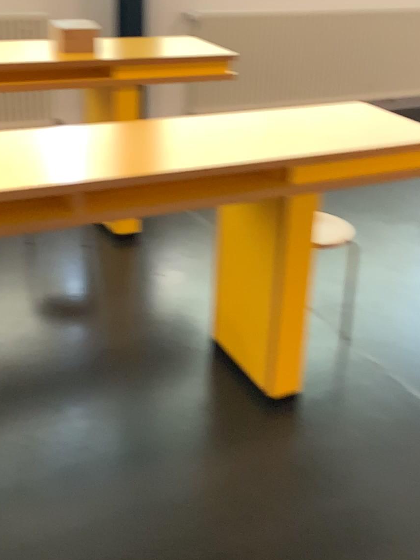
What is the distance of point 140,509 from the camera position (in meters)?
2.18

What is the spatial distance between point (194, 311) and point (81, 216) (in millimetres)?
1297

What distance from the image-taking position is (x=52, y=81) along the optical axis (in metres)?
3.25

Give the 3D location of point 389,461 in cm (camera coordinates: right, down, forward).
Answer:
(55, 56, 242)

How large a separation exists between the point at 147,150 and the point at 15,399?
0.98 meters

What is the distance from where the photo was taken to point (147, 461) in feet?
7.75

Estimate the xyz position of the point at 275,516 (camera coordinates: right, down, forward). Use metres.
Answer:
(0.18, 0.65, 2.18)

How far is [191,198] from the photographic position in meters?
2.13

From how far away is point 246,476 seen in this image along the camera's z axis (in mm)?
2322

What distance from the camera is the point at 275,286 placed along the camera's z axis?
257cm

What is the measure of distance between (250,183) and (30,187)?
0.61m

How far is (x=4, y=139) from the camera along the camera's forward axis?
7.21ft

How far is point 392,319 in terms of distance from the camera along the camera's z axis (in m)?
3.23

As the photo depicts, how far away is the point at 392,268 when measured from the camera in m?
3.67

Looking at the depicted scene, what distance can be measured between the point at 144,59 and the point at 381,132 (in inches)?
58.3

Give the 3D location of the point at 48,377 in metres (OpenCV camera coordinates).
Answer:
(-0.56, 0.34, 2.73)
